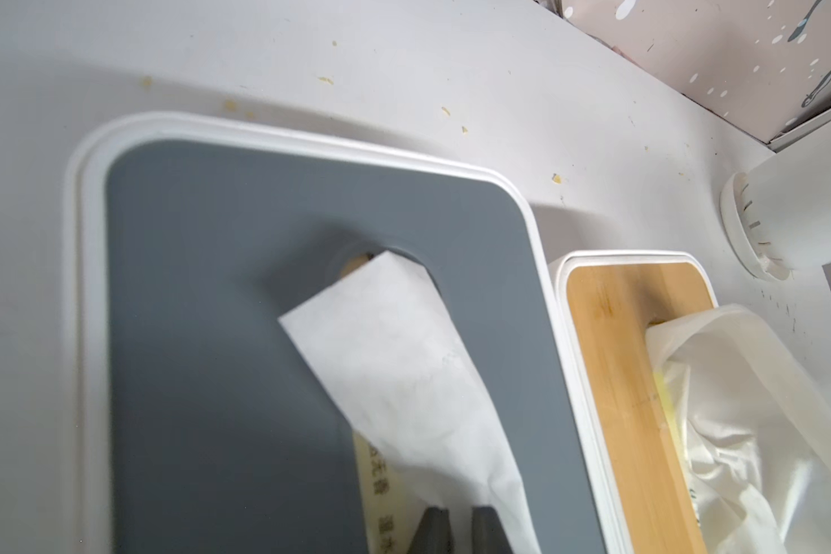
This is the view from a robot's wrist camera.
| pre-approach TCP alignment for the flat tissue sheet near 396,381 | left 1.7cm; up 2.9cm |
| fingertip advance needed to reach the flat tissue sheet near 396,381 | 1.6cm |
